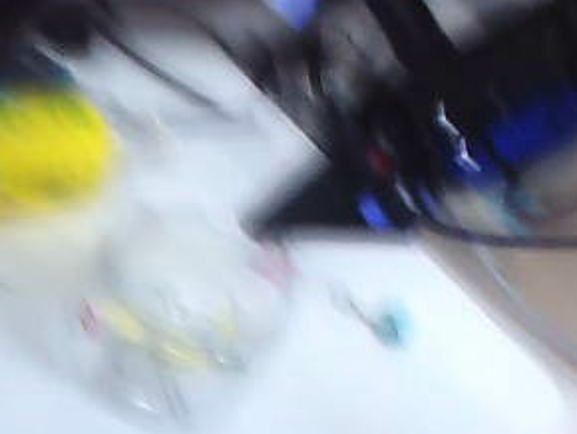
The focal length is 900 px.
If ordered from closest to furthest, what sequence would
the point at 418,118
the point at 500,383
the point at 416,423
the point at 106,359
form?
the point at 418,118 < the point at 106,359 < the point at 416,423 < the point at 500,383

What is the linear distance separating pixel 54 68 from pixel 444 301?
303mm

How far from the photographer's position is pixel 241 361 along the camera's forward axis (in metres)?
0.487

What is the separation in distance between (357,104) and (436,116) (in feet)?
0.098

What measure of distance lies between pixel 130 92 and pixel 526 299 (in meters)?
0.368

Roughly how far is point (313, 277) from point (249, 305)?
0.203 feet

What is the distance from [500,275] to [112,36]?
14.85 inches

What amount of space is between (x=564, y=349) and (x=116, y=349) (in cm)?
42.2

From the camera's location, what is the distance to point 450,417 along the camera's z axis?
0.524 m

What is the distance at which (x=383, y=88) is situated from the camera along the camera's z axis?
34.7 centimetres

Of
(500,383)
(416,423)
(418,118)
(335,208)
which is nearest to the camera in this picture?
(418,118)

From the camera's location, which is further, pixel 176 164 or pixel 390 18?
pixel 176 164

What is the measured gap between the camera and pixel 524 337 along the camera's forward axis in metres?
0.728

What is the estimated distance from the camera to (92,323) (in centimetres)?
46.4

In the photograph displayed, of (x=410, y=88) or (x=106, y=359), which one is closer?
(x=410, y=88)

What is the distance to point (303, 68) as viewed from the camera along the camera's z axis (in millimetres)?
823

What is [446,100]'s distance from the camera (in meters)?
0.334

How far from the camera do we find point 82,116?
1.662 ft

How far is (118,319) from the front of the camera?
0.474 metres

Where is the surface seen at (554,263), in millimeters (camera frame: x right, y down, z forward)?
(216, 38, 742)

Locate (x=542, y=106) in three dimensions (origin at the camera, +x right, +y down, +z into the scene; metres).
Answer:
(0.089, -0.039, 0.325)

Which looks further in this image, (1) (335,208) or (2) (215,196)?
(2) (215,196)

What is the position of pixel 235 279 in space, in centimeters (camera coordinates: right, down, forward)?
(-3.2, 3.8, 53.9)
